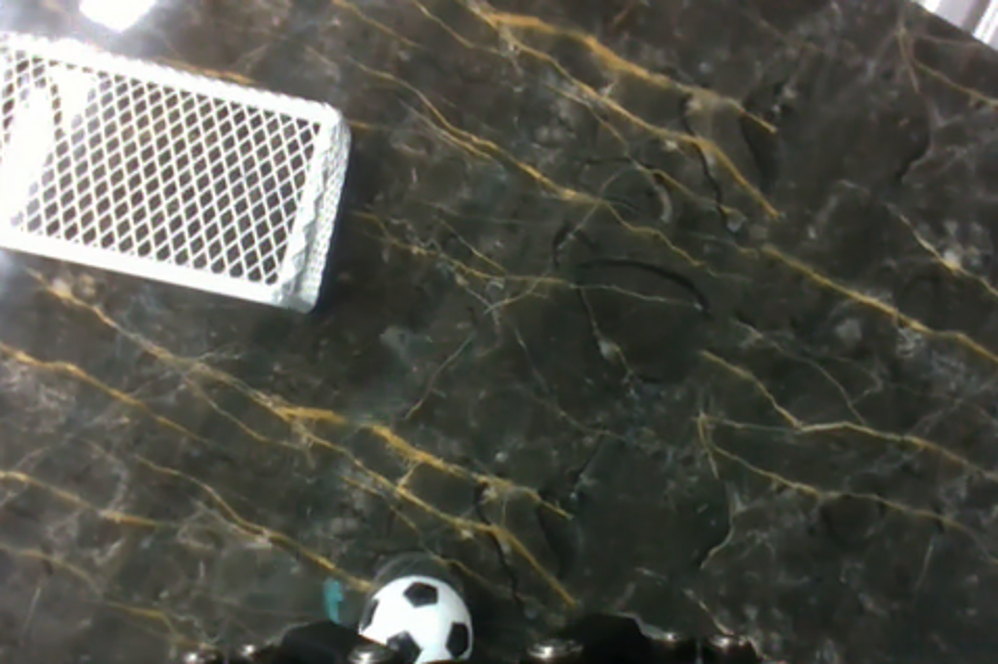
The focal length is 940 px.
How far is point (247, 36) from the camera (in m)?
0.309
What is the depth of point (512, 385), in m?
0.315
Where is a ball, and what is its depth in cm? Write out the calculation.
Location: (414, 619)
Edge pixels: (362, 621), (470, 621)
Apparent size = 470 - 362 = 108 px
Physical size ≈ 3.4 cm
Depth = focal length · physical size / apparent size = 940 · 3.4 / 108 = 29.6 cm
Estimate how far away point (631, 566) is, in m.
0.318
